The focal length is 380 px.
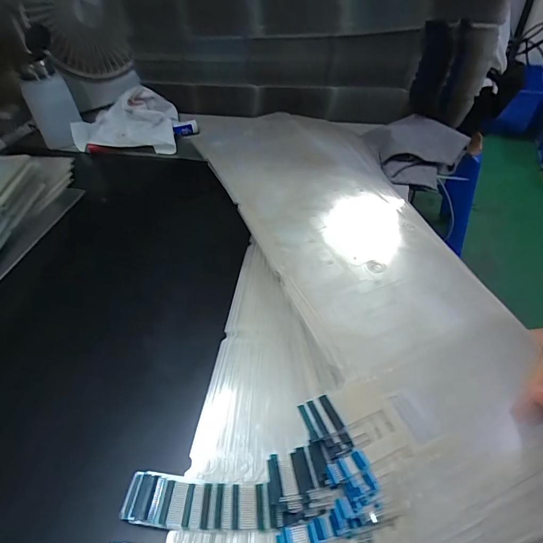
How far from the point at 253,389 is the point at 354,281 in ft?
0.335

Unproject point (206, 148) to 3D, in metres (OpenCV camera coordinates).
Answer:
(-0.072, -0.138, 0.428)

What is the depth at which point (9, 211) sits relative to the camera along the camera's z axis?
36.2 cm

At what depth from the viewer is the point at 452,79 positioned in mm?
421

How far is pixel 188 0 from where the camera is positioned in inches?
17.37

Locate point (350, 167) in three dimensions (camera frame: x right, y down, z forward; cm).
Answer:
(8.3, -10.9, 40.2)

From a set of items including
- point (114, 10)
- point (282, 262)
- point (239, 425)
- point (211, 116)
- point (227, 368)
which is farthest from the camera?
point (211, 116)

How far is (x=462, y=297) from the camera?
266 millimetres

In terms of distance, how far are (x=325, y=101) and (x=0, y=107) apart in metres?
0.486

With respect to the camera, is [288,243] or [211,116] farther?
[211,116]

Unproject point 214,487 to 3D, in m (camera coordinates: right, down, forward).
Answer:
(-0.030, 0.114, 0.202)

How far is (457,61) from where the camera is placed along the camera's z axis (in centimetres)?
41.1

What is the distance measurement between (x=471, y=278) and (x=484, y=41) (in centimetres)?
29.2

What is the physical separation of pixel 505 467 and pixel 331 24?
0.459 m

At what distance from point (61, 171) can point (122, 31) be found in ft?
0.664

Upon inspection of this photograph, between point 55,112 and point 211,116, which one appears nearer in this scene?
point 55,112

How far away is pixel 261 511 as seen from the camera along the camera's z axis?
0.192 m

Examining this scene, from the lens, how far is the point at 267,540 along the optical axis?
0.185 meters

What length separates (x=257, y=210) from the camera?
341 millimetres

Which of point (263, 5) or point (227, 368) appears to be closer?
point (227, 368)

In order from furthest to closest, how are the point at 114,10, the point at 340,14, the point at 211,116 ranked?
1. the point at 211,116
2. the point at 114,10
3. the point at 340,14

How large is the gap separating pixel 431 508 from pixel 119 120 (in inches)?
20.78

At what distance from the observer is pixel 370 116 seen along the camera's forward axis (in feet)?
1.632
